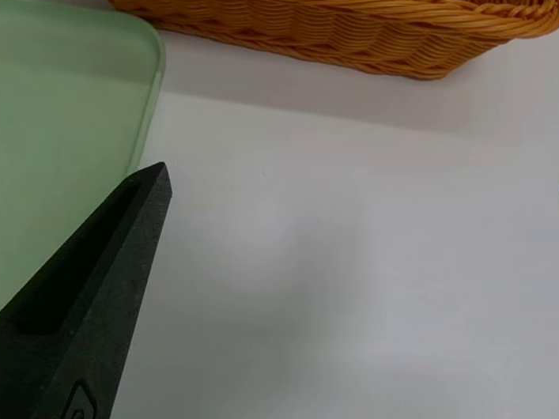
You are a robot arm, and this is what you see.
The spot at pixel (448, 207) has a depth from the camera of 0.297 m.
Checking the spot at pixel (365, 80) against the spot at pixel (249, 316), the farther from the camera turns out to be the spot at pixel (365, 80).
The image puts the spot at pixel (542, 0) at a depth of 0.257 m.
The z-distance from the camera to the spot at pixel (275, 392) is 0.248 m.
